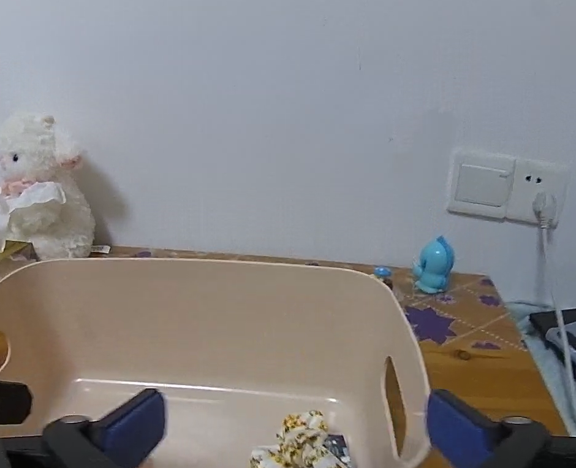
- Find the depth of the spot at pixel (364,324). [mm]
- It's roughly 324 millimeters from the lens.
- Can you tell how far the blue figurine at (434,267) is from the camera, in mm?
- The blue figurine at (434,267) sits about 548 millimeters away.
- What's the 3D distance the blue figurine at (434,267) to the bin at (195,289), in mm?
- Roughly 324 millimeters.
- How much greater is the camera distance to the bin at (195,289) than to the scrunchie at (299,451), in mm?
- I'd say 65 millimeters.
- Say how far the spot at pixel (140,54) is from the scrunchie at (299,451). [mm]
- About 544 millimeters, straight-line.
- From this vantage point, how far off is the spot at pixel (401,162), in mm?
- It's 593 millimeters away.
